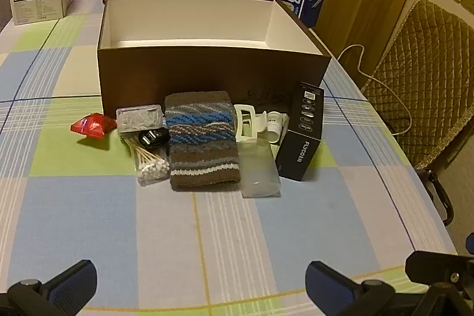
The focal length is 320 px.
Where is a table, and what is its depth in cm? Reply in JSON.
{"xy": [47, 214], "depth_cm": 34.9}
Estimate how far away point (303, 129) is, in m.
0.373
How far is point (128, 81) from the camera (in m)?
0.413
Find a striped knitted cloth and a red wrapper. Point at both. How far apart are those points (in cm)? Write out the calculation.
Striped knitted cloth: pixel (203, 141), depth ≈ 40.5 cm
Red wrapper: pixel (93, 126), depth ≈ 40.4 cm
Offset in the image plane ≈ 14.7 cm
Depth offset = 40.5 - 40.4 = 0.1 cm
Straight-line distance = √(offset in the image plane² + depth offset²) = √(14.7² + 0.1²) = 14.7 cm
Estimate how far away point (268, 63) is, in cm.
42.6
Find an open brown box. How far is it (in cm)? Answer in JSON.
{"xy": [210, 72], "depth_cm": 42.4}
